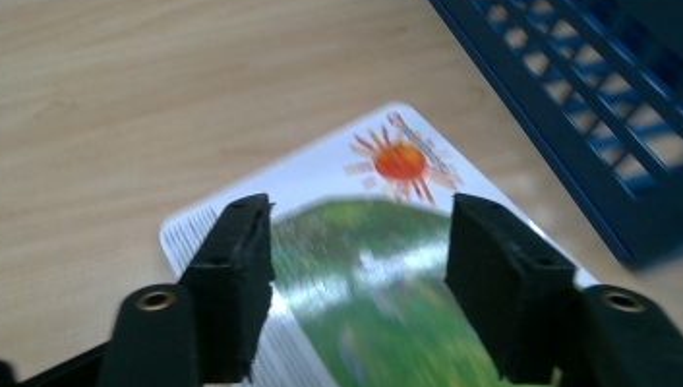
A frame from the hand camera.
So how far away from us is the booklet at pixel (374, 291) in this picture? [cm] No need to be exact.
The distance between the camera and the booklet at pixel (374, 291) comes out to 16 cm.
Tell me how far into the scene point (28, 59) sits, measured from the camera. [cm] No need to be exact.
By my estimate, point (28, 59) is 23 cm from the camera.
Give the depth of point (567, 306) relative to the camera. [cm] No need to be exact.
From the viewpoint of this photo, point (567, 306) is 7 cm away.
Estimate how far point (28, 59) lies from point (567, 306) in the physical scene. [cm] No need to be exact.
The straight-line distance between point (567, 306) and point (28, 59) is 28 cm.
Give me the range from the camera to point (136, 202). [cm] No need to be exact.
The estimated depth of point (136, 202) from the camera is 18 cm.
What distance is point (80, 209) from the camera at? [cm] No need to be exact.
Relative to the camera, point (80, 209) sits at a depth of 18 cm.
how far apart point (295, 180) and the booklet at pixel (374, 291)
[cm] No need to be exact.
The distance of point (295, 180) from the booklet at pixel (374, 291) is about 6 cm.
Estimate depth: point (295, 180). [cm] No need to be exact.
The picture puts point (295, 180) at a depth of 19 cm.
